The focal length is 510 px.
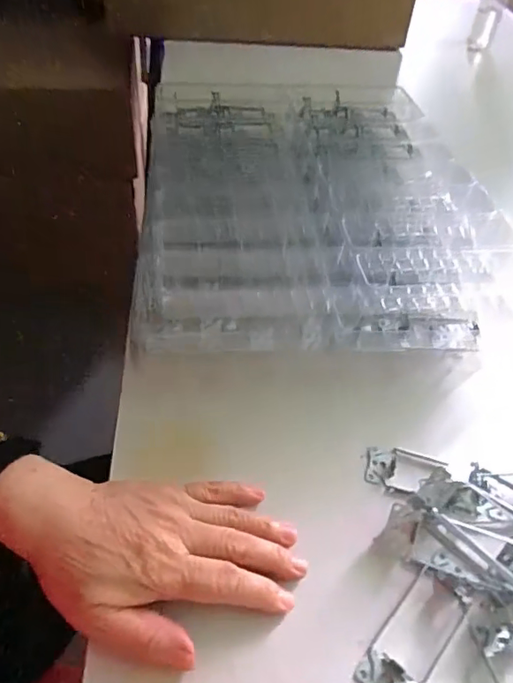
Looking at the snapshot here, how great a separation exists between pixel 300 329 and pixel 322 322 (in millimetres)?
20

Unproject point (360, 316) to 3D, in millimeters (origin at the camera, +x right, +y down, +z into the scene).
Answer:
(89, -22, 437)

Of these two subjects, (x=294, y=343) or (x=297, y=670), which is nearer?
(x=297, y=670)

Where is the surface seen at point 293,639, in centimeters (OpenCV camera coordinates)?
(2.3, 18.8, 32.3)

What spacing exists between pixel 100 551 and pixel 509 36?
120.7cm

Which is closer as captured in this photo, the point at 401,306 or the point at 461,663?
the point at 461,663

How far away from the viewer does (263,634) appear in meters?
0.32

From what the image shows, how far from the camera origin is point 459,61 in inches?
42.90

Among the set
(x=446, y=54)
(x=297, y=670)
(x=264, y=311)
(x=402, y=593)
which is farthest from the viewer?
(x=446, y=54)

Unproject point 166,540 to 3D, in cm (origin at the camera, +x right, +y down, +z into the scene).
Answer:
(-5.7, 12.7, 32.5)

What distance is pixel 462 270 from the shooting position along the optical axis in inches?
18.61

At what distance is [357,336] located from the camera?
44.2 centimetres

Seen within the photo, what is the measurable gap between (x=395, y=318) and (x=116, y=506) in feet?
0.88

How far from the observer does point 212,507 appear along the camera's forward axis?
357mm

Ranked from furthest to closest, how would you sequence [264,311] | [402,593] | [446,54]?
1. [446,54]
2. [264,311]
3. [402,593]

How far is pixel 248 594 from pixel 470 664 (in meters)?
0.14

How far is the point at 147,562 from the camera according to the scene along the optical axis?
31.4cm

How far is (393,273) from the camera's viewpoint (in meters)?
0.47

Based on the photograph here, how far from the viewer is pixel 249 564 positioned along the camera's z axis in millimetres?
334

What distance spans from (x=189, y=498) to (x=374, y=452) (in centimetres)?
15.7

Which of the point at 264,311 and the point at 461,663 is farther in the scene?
the point at 264,311

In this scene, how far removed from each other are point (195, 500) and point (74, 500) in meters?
0.08

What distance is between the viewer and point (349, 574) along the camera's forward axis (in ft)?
1.17
